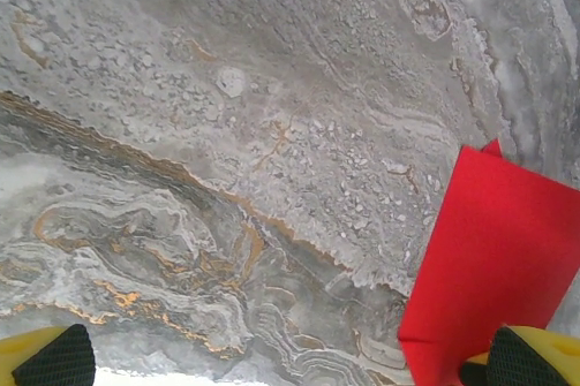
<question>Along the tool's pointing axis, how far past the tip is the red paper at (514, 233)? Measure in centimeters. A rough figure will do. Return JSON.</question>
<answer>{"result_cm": 14}</answer>
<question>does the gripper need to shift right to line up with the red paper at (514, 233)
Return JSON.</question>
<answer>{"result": true}</answer>
